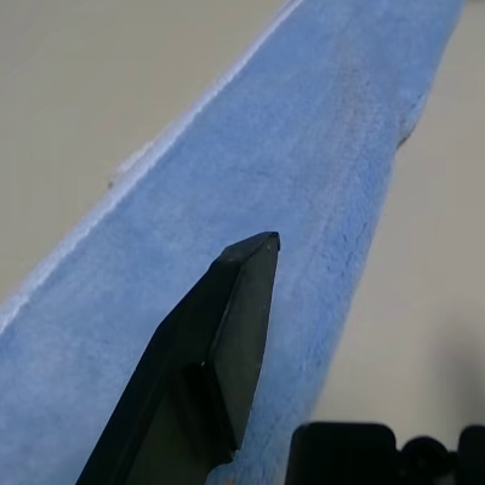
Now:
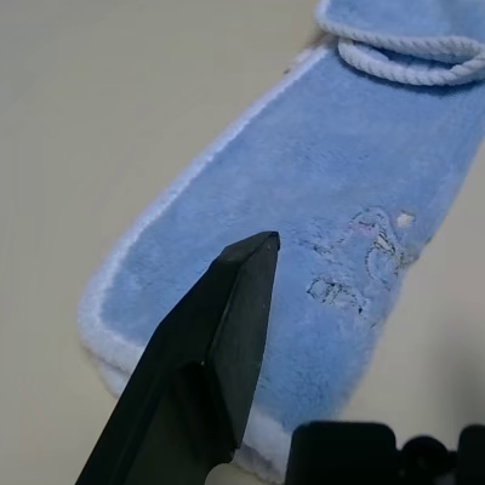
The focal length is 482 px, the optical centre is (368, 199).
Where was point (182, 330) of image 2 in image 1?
on the gripper
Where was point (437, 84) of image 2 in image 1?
moved
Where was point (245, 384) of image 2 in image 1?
on the gripper
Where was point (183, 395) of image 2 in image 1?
on the gripper
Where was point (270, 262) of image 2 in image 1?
on the gripper
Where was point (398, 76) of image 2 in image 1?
moved
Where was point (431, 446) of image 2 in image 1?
on the gripper
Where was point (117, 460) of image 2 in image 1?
on the gripper
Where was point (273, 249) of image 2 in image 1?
on the gripper
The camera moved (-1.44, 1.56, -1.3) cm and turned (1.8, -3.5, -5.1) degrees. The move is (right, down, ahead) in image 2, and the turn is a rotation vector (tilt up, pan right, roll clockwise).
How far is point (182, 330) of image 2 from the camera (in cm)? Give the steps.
Match in image 1: it moves with the camera, so can't triangulate
Depth ≈ 8.0 cm
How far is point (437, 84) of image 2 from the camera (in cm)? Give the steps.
Match in image 1: it moved, so can't triangulate
Depth ≈ 24.9 cm
